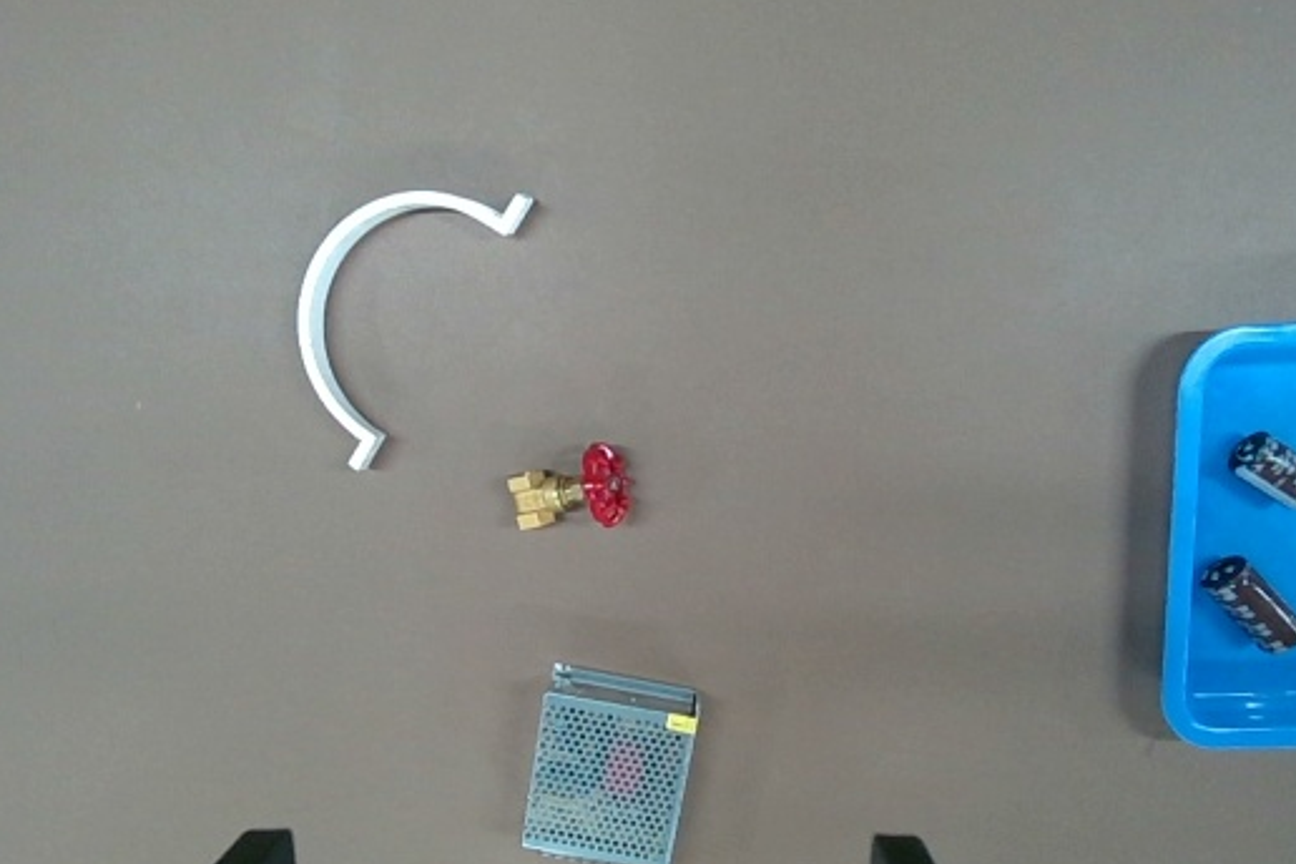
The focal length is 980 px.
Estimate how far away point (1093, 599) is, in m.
0.63
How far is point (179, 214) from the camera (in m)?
0.61
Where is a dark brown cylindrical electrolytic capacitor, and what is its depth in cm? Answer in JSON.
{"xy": [1252, 604], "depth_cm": 60.1}
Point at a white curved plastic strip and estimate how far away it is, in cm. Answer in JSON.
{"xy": [410, 202], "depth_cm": 58.2}
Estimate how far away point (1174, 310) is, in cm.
59.6
